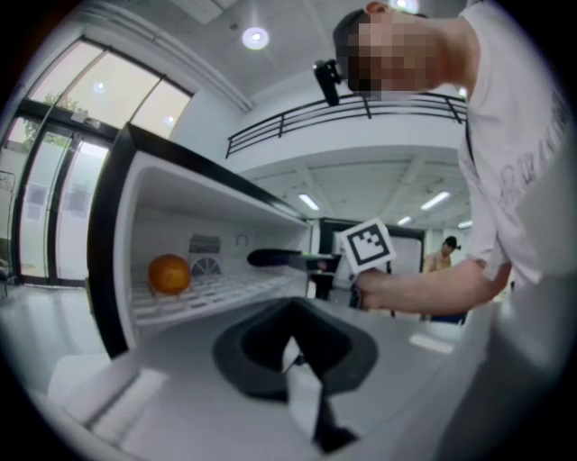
Prompt: Let me check the distance from the round orange fruit at (169, 272) to the surface at (413, 182). I need it in inches. Digits only.
Response: 143

Prompt: Give the depth of the ribbed white shelf at (225, 293) relative to the camera. I need it in inches. Digits only.
Response: 9

Prompt: Checking: how far is the eggplant at (275, 259) from the ribbed white shelf at (225, 293) in inches? Digits only.
Response: 5

